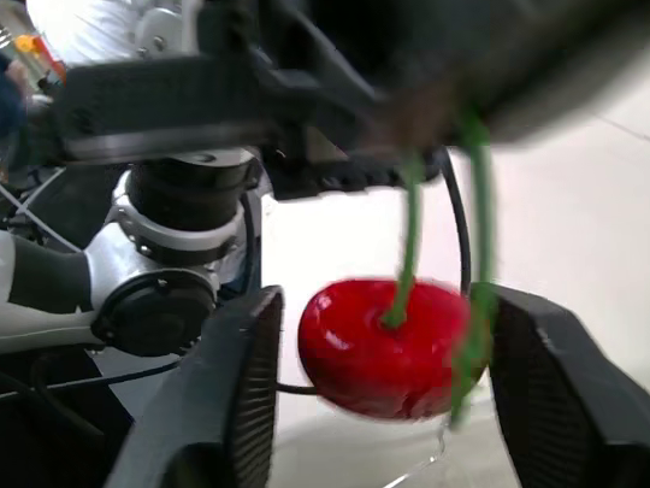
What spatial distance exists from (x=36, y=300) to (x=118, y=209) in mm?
65

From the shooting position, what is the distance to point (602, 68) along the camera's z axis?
0.069 metres

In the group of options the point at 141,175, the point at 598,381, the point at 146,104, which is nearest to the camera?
the point at 598,381

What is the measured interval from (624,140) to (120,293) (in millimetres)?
456

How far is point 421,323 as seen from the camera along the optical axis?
7.9 centimetres

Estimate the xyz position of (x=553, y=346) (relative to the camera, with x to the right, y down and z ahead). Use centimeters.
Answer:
(3.3, 1.5, 6.6)

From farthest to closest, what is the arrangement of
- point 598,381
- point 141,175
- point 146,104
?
point 141,175, point 146,104, point 598,381

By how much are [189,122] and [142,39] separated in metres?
0.102

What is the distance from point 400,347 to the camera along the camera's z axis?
0.077 m

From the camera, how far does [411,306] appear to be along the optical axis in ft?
0.272

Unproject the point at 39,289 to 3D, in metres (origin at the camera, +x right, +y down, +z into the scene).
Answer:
(-0.152, 0.024, 0.252)

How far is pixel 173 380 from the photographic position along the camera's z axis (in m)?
0.064

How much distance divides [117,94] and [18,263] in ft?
0.623

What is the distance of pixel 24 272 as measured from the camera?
24.9 centimetres

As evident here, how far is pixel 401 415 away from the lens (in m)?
0.089

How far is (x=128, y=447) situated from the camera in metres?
0.057

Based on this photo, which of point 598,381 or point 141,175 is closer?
point 598,381

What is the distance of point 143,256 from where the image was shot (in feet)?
0.825

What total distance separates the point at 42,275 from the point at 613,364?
10.64 inches

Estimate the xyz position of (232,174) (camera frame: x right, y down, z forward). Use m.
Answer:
(-0.045, -0.034, 0.233)

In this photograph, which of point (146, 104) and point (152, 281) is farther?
point (152, 281)

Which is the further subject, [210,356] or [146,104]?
[146,104]
